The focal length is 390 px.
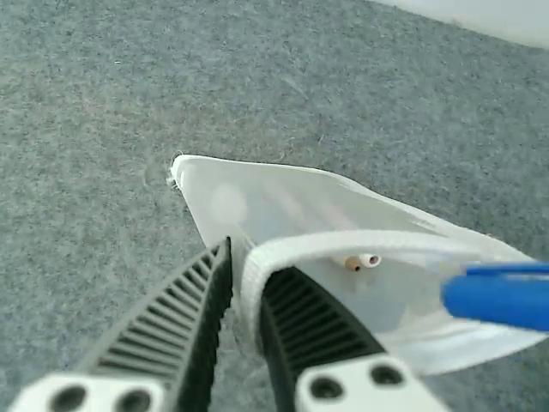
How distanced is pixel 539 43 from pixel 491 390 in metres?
0.41

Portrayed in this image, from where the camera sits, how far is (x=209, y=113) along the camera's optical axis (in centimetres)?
36.9

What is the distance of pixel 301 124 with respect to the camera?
0.38 metres

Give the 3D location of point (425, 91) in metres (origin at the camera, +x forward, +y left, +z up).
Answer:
(0.420, -0.163, 0.129)

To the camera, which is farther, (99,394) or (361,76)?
(361,76)

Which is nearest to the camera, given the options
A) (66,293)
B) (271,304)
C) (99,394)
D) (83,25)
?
(99,394)

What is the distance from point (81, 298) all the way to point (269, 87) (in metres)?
0.26

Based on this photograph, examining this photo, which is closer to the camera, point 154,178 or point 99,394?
point 99,394

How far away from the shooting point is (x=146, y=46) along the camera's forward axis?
0.39m

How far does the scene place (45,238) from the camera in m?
0.30

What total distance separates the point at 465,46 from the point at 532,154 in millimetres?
146

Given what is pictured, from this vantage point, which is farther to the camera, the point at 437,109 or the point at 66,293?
the point at 437,109

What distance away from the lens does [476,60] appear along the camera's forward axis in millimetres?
444

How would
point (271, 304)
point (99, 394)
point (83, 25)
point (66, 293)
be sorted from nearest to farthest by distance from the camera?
1. point (99, 394)
2. point (271, 304)
3. point (66, 293)
4. point (83, 25)

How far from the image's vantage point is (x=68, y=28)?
0.39 m

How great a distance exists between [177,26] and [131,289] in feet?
0.90

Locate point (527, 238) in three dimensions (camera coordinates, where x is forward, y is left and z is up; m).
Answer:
(0.361, -0.235, -0.026)

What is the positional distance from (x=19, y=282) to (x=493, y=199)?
41.3cm

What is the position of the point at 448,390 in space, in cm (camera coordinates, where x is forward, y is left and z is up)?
(27.7, -12.4, -12.8)

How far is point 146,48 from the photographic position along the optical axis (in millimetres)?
387

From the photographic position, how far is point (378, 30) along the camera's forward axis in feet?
1.46

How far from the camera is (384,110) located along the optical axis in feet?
1.32

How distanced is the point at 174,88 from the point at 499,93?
351 mm
